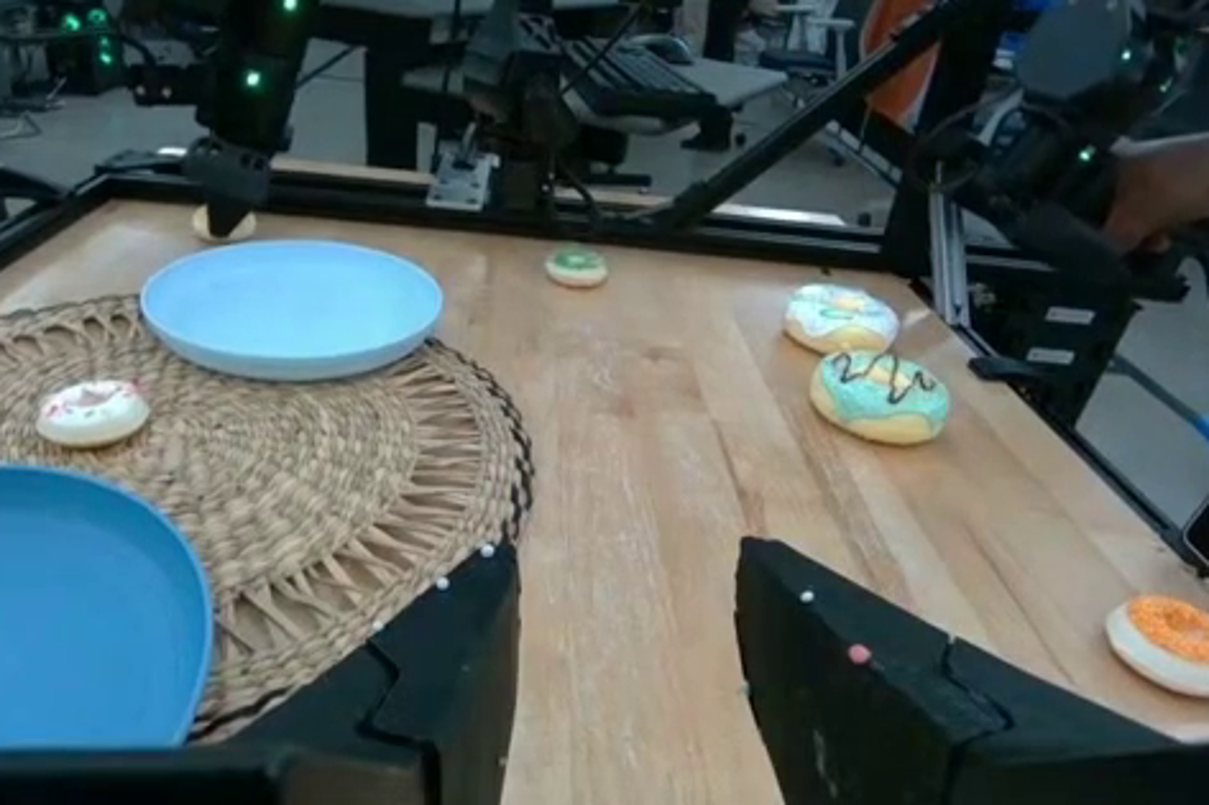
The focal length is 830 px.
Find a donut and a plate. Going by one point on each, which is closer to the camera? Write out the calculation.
Donut: pixel (1177, 642), depth ~ 33.8 cm
Plate: pixel (300, 307), depth ~ 54.8 cm
Compare the depths: 33.8 < 54.8
Closer to the camera: donut
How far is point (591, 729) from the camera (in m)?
0.298
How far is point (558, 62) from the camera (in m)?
0.681
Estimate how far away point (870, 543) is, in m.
0.408
